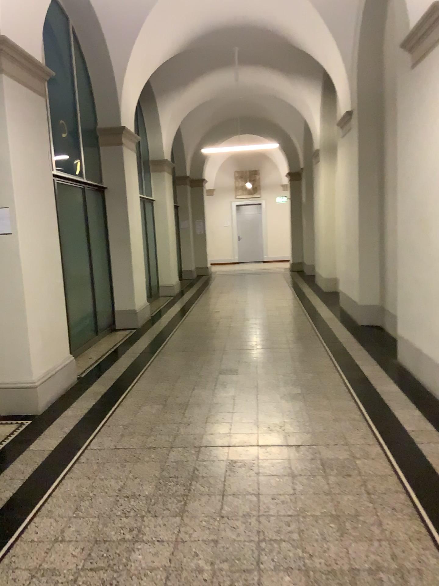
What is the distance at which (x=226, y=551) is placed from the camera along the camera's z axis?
225 centimetres

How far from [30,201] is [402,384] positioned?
359cm

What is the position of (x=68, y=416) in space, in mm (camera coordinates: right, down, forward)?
(-1240, 1075, 4023)

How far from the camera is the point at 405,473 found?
2830 mm

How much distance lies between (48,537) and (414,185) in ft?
12.7

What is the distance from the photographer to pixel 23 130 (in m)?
4.05

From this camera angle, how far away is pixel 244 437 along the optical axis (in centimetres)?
344

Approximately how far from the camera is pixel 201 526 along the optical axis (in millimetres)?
2449

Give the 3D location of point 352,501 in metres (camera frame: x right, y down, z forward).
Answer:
(0.71, 1.15, 2.60)

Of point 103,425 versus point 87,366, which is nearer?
point 103,425

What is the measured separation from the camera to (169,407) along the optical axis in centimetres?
409

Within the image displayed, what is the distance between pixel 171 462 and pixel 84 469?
1.81 feet

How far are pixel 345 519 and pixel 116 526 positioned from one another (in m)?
1.16

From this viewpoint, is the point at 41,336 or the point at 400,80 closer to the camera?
the point at 41,336

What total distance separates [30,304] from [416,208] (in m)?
3.45

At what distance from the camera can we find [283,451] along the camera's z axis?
3.20 metres

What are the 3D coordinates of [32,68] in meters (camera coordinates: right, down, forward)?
(-1.62, -1.89, 4.22)

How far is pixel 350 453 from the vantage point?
312cm

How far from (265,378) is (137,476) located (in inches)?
78.7

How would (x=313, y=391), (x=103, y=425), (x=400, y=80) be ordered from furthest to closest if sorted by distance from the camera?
1. (x=400, y=80)
2. (x=313, y=391)
3. (x=103, y=425)

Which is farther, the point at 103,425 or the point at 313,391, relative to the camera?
the point at 313,391

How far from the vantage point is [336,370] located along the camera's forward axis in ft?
15.7

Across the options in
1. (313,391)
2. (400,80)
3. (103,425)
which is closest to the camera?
(103,425)
